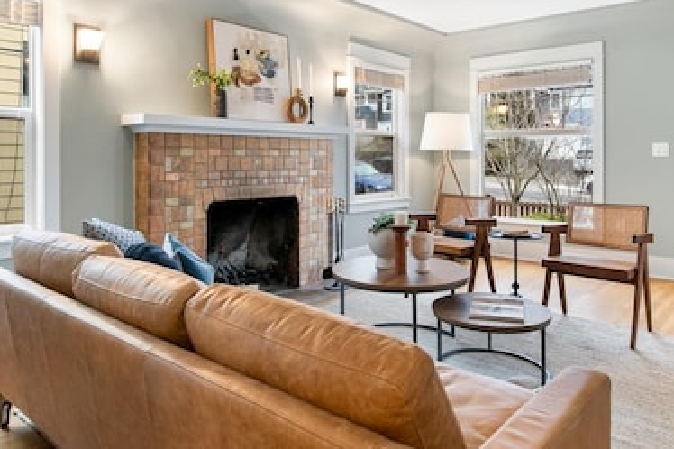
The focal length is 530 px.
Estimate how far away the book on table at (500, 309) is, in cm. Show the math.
Endpoints: (469, 306), (525, 311)
Physical size ≈ 26.2 cm
Size in pixels = √((525 − 469)² + (311 − 306)²) = 56 px
Distance = focal length × physical size / size in pixels = 530 × 26.2 / 56 = 248.0 cm
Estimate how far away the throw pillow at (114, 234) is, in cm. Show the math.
Endpoints: (81, 223), (145, 242)
Physical size ≈ 29.2 cm
Size in pixels = √((145 − 81)² + (242 − 223)²) = 67 px
Distance = focal length × physical size / size in pixels = 530 × 29.2 / 67 = 231.0 cm
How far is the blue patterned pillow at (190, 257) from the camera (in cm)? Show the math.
Endpoints: (163, 241), (214, 282)
Physical size ≈ 27.6 cm
Size in pixels = √((214 − 163)² + (282 − 241)²) = 65 px
Distance = focal length × physical size / size in pixels = 530 × 27.6 / 65 = 225.0 cm
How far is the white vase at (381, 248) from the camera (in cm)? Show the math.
Endpoints: (382, 228), (383, 269)
Physical size ≈ 22.8 cm
Size in pixels = √((383 − 382)² + (269 − 228)²) = 41 px
Distance = focal length × physical size / size in pixels = 530 × 22.8 / 41 = 294.7 cm
